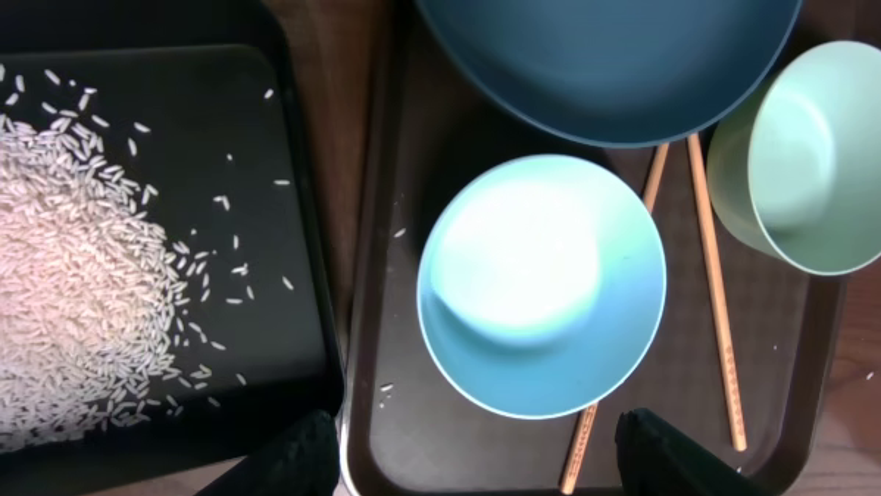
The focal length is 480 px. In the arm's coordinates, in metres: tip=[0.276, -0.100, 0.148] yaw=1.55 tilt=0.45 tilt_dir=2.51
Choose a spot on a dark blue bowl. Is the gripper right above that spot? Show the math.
Dark blue bowl: pixel (619, 72)
Spot straight below the gripper: (391, 303)
Offset right in the image ≈ 0.120 m
Offset up in the image ≈ 0.123 m
Image right, in the arm's axes = (cos(yaw), sin(yaw)) = (cos(1.55), sin(1.55)) = (0.021, 1.000)
Image up, in the arm's axes = (-sin(yaw), cos(yaw)) = (-1.000, 0.021)
Move = offset right * image right + offset up * image up = 0.120 * (0.021, 1.000) + 0.123 * (-1.000, 0.021) = (-0.120, 0.123) m
New position = tip + move = (0.276, -0.100) + (-0.120, 0.123) = (0.156, 0.023) m
Distance to move = sqrt((-0.120)^2 + 0.123^2) = 0.172 m
Lined up (within 0.02 m)? 0.172 >= 0.02, so no
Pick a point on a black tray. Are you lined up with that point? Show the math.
Black tray: pixel (181, 61)
Spot straight below the gripper: (391, 303)
Offset right in the image ≈ -0.091 m
Offset up in the image ≈ 0.111 m
Image right, in the arm's axes = (cos(yaw), sin(yaw)) = (cos(1.55), sin(1.55)) = (0.021, 1.000)
Image up, in the arm's axes = (-sin(yaw), cos(yaw)) = (-1.000, 0.021)
Move = offset right * image right + offset up * image up = -0.091 * (0.021, 1.000) + 0.111 * (-1.000, 0.021) = (-0.113, -0.089) m
New position = tip + move = (0.276, -0.100) + (-0.113, -0.089) = (0.163, -0.189) m
Distance to move = sqrt((-0.113)^2 + (-0.089)^2) = 0.144 m
Lined up (within 0.02 m)? 0.144 >= 0.02, so no
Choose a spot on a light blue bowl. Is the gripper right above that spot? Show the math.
Light blue bowl: pixel (534, 368)
Spot straight below the gripper: (391, 303)
Offset right in the image ≈ 0.073 m
Offset up in the image ≈ -0.034 m
Image right, in the arm's axes = (cos(yaw), sin(yaw)) = (cos(1.55), sin(1.55)) = (0.021, 1.000)
Image up, in the arm's axes = (-sin(yaw), cos(yaw)) = (-1.000, 0.021)
Move = offset right * image right + offset up * image up = 0.073 * (0.021, 1.000) + (-0.034) * (-1.000, 0.021) = (0.036, 0.072) m
New position = tip + move = (0.276, -0.100) + (0.036, 0.072) = (0.312, -0.028) m
Distance to move = sqrt(0.036^2 + 0.072^2) = 0.080 m
Lined up (within 0.02 m)? 0.080 >= 0.02, so no
